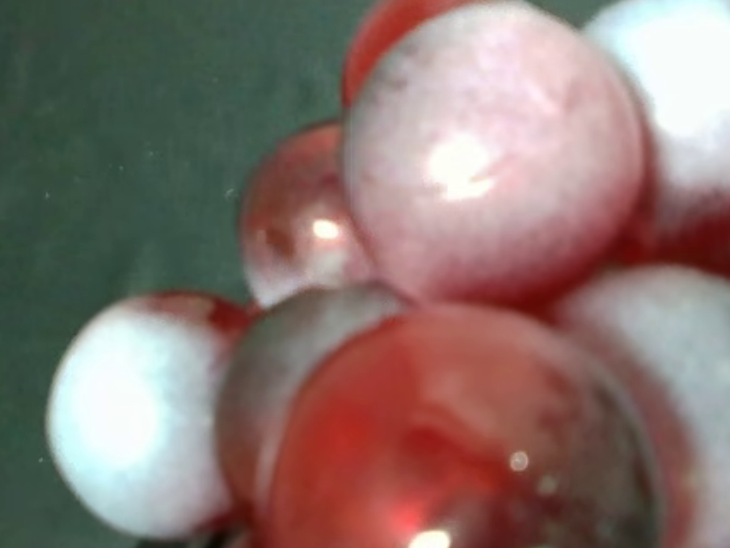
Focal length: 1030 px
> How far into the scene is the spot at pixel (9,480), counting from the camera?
368 millimetres
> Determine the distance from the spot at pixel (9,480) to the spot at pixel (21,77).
180 millimetres
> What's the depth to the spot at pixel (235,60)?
433 millimetres
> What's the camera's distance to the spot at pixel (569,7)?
420 millimetres
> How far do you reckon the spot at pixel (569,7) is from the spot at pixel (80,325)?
229 millimetres
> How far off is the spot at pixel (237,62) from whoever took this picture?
433 millimetres
